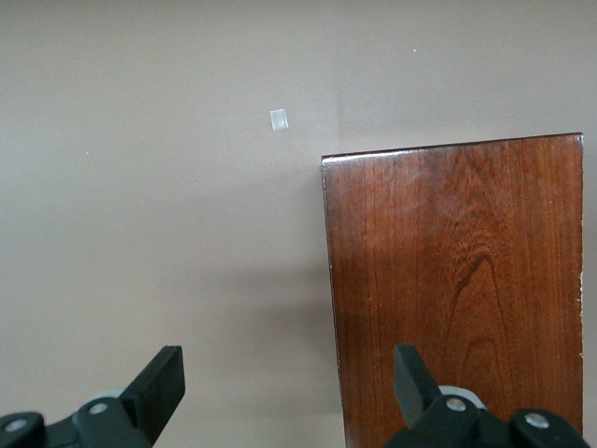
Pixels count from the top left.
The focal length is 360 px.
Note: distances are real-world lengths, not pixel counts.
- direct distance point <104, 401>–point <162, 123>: 54 cm
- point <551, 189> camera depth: 36 cm
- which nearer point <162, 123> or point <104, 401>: point <104, 401>
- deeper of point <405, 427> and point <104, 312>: point <104, 312>
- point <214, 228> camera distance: 59 cm
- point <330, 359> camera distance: 61 cm
